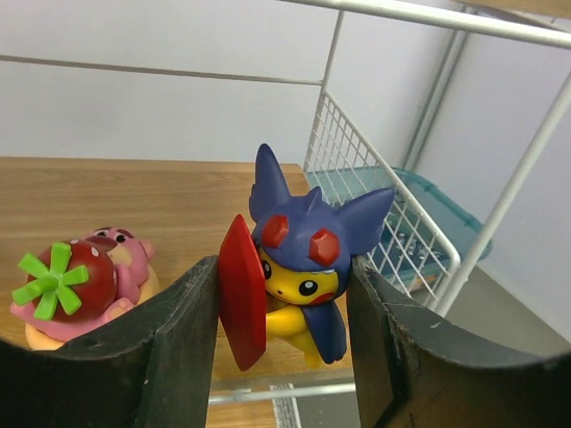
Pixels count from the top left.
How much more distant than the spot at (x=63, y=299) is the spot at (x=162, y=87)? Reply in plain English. From the viewpoint, the spot at (x=162, y=87) is farther than the spot at (x=63, y=299) by approximately 41 centimeters.
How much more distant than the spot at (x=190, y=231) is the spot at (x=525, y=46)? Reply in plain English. From the viewpoint, the spot at (x=525, y=46) is farther than the spot at (x=190, y=231) by approximately 38 centimeters.
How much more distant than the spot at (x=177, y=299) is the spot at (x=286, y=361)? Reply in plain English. From the viewpoint, the spot at (x=286, y=361) is farther than the spot at (x=177, y=299) by approximately 8 centimeters.
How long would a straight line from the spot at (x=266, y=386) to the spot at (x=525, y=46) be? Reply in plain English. The distance from the spot at (x=266, y=386) to the spot at (x=525, y=46) is 67 centimeters.
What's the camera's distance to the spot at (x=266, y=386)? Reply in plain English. Measured from the camera, the spot at (x=266, y=386) is 18 centimeters away.
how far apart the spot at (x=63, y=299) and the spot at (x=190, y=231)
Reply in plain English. The segment joining the spot at (x=63, y=299) and the spot at (x=190, y=231) has a length of 11 centimeters.
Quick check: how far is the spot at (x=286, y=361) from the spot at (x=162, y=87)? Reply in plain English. Going straight from the spot at (x=286, y=361) to the spot at (x=162, y=87) covers 46 centimeters.
